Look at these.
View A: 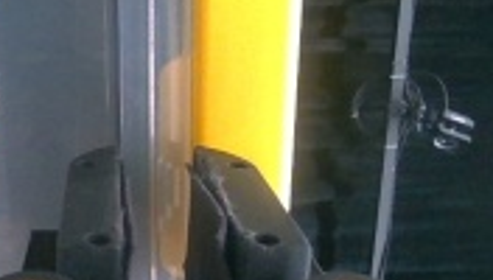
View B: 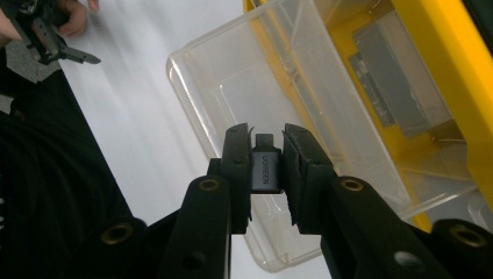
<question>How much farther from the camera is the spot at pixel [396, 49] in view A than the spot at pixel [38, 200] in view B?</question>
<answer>1.72m</answer>
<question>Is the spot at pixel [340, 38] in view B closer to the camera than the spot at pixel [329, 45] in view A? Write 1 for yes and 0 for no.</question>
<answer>1</answer>
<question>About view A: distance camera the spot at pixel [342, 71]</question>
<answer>Roughly 2.12m</answer>
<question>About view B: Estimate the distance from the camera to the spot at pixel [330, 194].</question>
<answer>Roughly 0.07m</answer>
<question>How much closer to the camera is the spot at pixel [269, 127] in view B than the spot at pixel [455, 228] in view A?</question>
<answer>1.94m</answer>
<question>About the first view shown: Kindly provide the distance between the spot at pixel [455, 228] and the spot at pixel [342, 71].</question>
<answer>Roughly 0.71m</answer>
